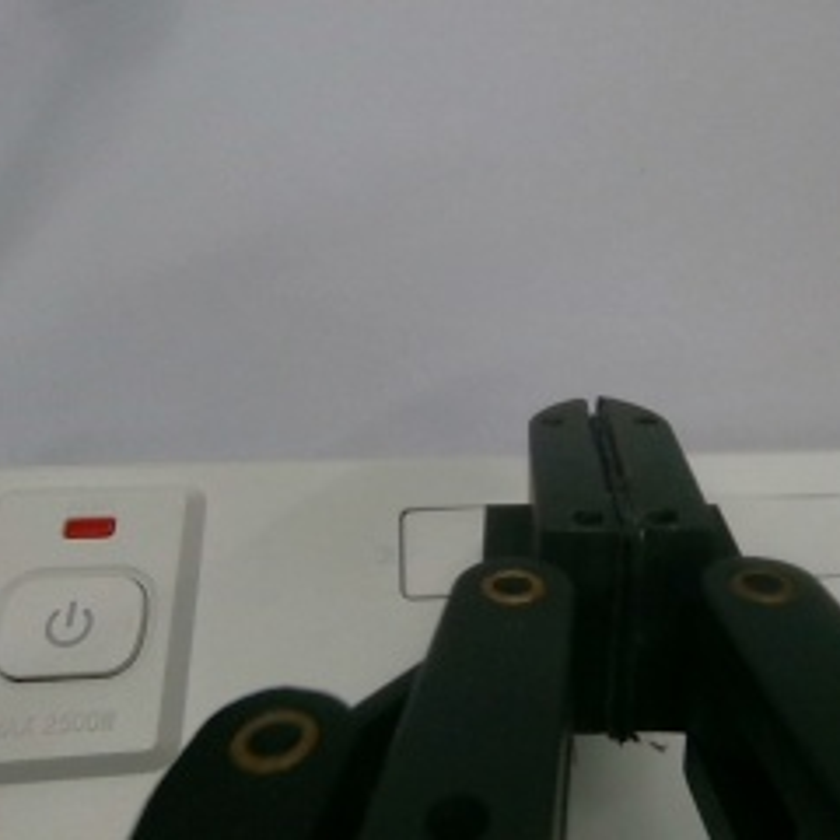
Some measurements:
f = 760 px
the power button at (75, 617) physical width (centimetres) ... 1.8
